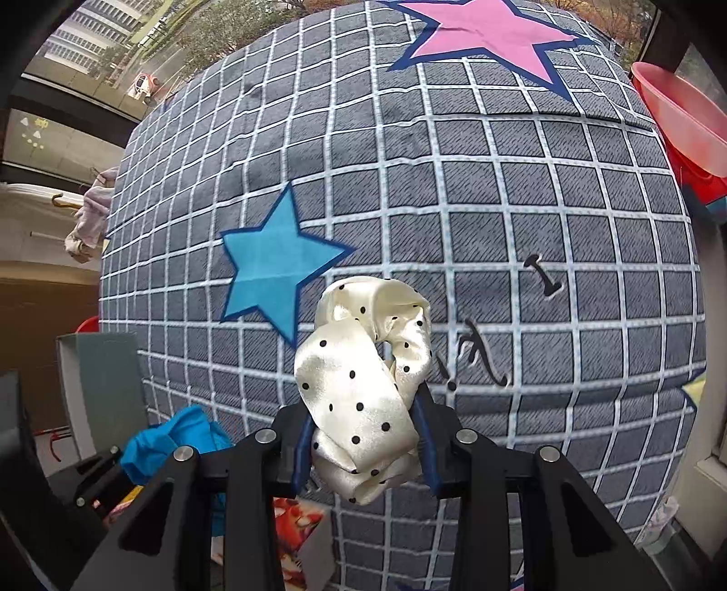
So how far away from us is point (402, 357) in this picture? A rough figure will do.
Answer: Around 4 inches.
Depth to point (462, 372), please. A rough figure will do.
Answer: Around 6 inches.
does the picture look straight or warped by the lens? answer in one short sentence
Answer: it looks warped, with the lines curving like a fisheye shot.
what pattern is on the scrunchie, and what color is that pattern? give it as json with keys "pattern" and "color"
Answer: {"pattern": "polka dots", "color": "black"}
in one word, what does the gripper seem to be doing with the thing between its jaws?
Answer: grasping
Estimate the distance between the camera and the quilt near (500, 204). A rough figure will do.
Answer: Around 6 inches.
